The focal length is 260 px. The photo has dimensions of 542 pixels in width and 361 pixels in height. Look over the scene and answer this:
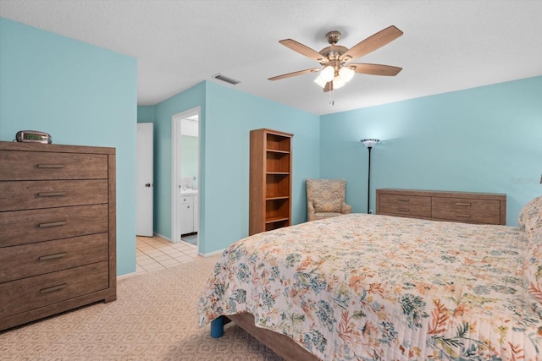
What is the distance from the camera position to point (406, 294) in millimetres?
1026

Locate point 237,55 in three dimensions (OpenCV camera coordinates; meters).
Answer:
(-0.35, -1.30, 2.73)

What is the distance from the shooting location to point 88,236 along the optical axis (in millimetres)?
2182

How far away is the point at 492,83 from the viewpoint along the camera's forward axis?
348 centimetres

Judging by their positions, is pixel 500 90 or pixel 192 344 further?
pixel 500 90

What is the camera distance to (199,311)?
1.78 metres

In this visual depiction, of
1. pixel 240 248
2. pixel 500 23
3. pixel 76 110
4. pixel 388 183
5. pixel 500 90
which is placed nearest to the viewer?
pixel 240 248

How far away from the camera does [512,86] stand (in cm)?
338

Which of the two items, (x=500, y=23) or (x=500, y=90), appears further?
(x=500, y=90)

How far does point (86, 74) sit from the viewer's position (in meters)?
2.56

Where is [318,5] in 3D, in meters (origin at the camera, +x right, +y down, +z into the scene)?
(0.34, -1.27, 1.90)

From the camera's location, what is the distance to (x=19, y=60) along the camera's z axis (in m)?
2.21

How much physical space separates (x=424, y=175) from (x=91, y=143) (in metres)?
4.48

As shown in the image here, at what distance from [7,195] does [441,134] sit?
4960mm

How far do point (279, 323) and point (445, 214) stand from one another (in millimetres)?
3098

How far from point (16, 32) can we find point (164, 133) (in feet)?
7.85

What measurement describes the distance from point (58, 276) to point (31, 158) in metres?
0.92

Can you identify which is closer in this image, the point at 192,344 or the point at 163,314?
the point at 192,344

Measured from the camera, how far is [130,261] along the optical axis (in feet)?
9.49

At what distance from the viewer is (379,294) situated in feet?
3.52

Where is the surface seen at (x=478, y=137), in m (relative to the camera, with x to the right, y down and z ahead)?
(2.89, -0.60, 3.66)

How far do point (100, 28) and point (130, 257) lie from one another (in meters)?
2.24

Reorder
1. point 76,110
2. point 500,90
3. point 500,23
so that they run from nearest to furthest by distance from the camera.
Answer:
point 500,23
point 76,110
point 500,90
